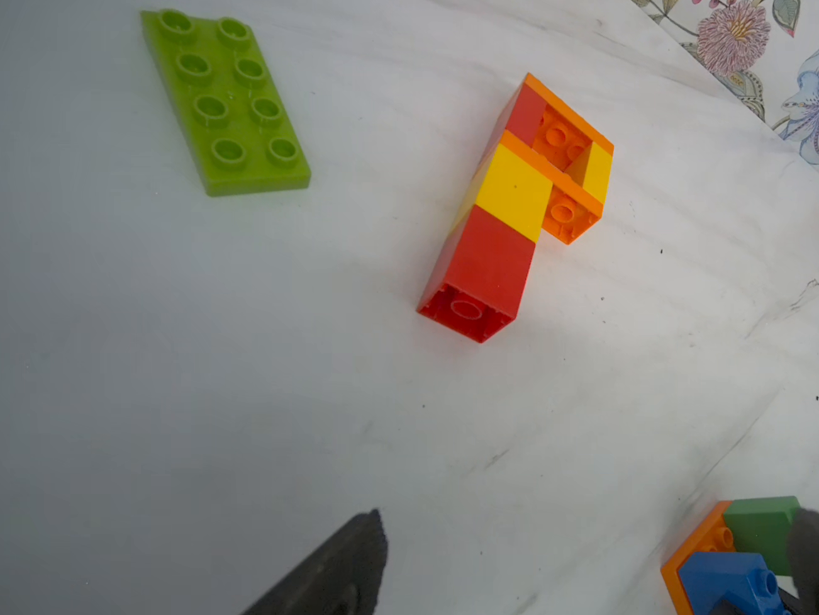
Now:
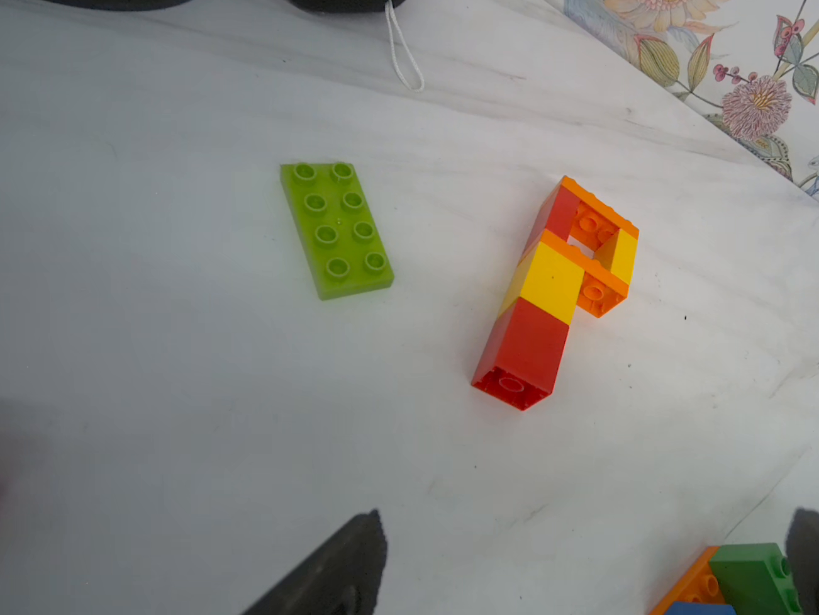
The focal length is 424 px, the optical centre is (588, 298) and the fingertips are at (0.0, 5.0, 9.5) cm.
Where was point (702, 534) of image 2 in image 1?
[681, 475]
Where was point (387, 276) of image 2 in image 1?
[302, 171]
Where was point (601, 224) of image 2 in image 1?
[570, 137]
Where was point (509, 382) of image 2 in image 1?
[464, 307]
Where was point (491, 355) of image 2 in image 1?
[441, 273]
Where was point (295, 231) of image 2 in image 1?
[165, 98]
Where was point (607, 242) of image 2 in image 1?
[578, 159]
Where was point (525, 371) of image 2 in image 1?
[483, 292]
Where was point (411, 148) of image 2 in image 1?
[335, 23]
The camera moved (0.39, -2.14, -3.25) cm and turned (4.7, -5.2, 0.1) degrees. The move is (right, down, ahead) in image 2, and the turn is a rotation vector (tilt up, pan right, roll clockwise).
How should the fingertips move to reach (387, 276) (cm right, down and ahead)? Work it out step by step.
Same point in image 1: (302, 171)
Lens distortion: small, but non-square pixels can throw off triangulation
Depth by eye ≈ 20.4 cm
Right of the camera = (x - centre x) · depth / focal length = (387 - 588) · 20.4 / 424 = -9.7 cm
Down from the camera = (y - centre y) · depth / focal length = (276 - 298) · 20.4 / 424 = -1.1 cm
From the fingertips = (right, down, depth) - fingertips = (-9.7, -1.1, 20.4) - (0.0, 5.0, 9.5) = (-9.7, -6.1, 10.9) cm
Is that point where the fingertips would close? no
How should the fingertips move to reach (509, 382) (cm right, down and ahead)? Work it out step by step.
Same point in image 1: (464, 307)
Lens distortion: small, but non-square pixels can throw off triangulation
Depth by eye ≈ 21.3 cm
Right of the camera ≈ -4.0 cm
Down from the camera ≈ 4.0 cm
From the fingertips = (right, down, depth) - fingertips = (-4.0, 4.0, 21.3) - (0.0, 5.0, 9.5) = (-4.0, -1.0, 11.8) cm
Is that point where the fingertips would close? no
